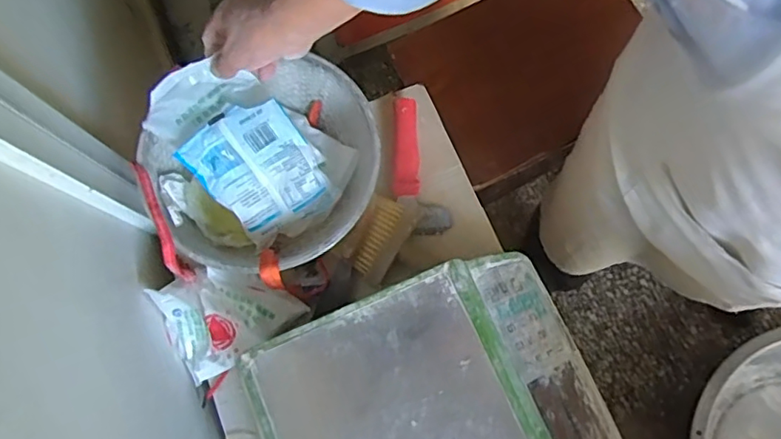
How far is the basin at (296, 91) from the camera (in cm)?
60.8
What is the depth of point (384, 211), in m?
0.629
